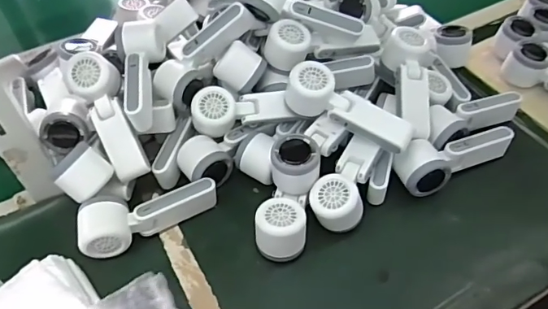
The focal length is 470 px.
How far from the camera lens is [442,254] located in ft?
1.86

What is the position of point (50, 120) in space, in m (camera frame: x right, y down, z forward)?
(-0.279, -0.042, 0.584)

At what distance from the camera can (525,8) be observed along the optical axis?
31.46 inches

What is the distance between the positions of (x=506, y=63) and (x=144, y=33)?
54.6cm

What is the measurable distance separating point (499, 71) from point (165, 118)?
1.730ft

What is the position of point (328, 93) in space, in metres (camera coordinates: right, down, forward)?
(0.068, -0.076, 0.578)

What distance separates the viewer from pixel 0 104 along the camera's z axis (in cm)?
51.2

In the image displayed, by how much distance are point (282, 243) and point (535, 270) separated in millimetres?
294

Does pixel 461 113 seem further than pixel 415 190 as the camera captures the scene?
Yes

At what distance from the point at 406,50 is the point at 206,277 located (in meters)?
0.40

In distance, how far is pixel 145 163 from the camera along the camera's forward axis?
0.58 metres

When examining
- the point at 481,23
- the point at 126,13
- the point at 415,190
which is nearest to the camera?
the point at 415,190

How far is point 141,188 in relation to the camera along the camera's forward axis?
622 mm

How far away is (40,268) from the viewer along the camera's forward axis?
0.51 metres

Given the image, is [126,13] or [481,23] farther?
[481,23]

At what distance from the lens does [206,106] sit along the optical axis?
0.60 meters

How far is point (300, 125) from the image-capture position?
643mm

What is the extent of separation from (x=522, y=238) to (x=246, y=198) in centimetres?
34.4

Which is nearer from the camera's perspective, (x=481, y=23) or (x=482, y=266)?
(x=482, y=266)

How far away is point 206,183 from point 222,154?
4.4 cm

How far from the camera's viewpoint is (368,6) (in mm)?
701

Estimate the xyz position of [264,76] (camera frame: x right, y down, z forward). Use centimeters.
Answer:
(-1.3, -10.7, 64.8)

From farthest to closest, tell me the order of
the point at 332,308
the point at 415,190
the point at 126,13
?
1. the point at 126,13
2. the point at 415,190
3. the point at 332,308
